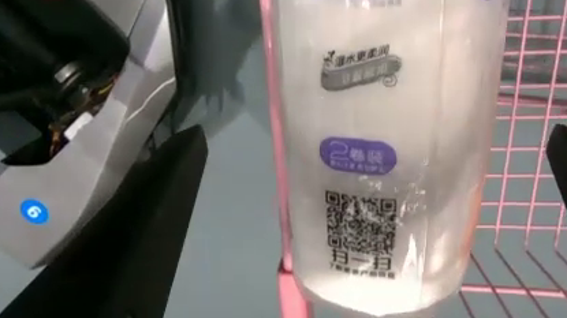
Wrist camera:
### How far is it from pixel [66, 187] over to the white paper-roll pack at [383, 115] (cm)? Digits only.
78

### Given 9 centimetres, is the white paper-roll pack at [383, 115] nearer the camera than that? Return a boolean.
False

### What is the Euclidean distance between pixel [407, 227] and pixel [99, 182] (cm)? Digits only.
72

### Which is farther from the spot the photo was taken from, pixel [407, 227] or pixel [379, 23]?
pixel [407, 227]

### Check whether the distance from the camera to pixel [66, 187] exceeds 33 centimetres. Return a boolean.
True

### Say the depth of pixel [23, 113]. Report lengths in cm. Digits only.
90

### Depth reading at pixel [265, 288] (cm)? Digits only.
113

